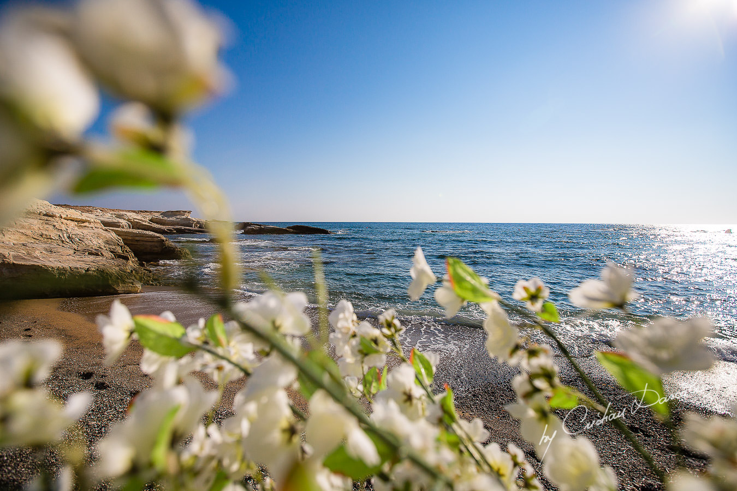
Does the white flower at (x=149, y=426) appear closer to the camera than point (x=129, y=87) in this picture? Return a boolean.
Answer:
false
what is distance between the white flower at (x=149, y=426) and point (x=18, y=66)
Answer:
6.8 inches
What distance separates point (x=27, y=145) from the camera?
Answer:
5.0 inches
